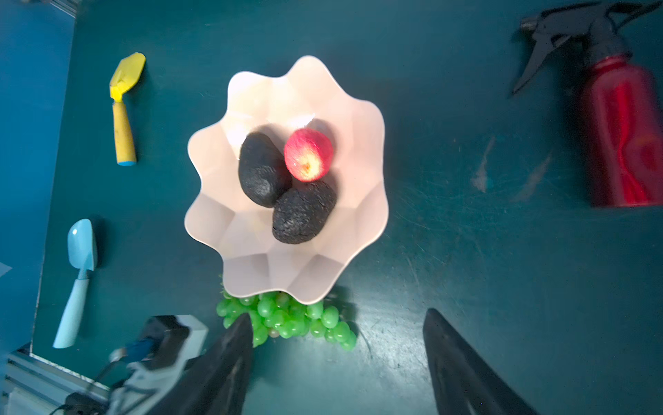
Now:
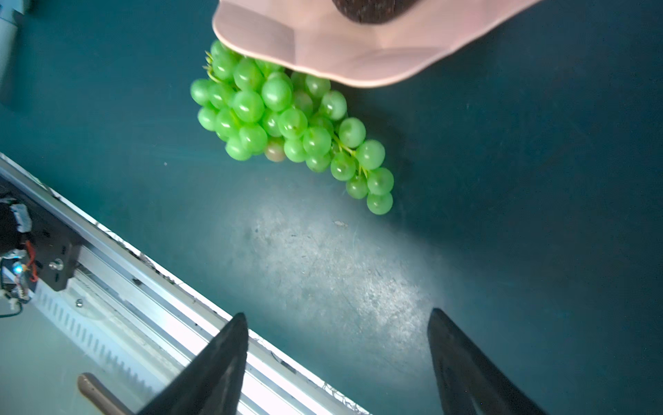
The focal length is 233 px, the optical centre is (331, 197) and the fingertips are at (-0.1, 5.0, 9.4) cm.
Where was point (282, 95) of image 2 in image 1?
[268, 308]
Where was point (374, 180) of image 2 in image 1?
[337, 333]
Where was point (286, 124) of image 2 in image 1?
[275, 323]
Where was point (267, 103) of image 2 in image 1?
[262, 315]
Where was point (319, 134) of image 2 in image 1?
[296, 321]
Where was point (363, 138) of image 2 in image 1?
[322, 311]
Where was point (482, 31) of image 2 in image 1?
[366, 244]
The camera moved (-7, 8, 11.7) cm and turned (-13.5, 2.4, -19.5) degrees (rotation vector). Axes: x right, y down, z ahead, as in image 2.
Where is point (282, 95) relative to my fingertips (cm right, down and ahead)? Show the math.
Same point in image 1: (268, 308)
Lens distortion: small, but non-square pixels can throw off triangulation
Estimated depth ~ 14.2 cm
Right of the camera ~ -3.0 cm
Down from the camera ~ -5.8 cm
From the fingertips = (right, down, depth) - fingertips = (-3.0, -5.8, 14.2) - (-0.1, 5.0, 9.4) = (-2.9, -10.8, 4.8) cm
Between the fingers? no
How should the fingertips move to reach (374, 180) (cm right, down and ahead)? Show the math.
Same point in image 1: (337, 333)
Lens distortion: small, but non-square pixels can throw off triangulation
Estimated depth ~ 15.8 cm
Right of the camera ~ 2.9 cm
Down from the camera ~ -1.0 cm
From the fingertips = (right, down, depth) - fingertips = (2.9, -1.0, 15.8) - (-0.1, 5.0, 9.4) = (3.0, -6.0, 6.4) cm
Between the fingers? no
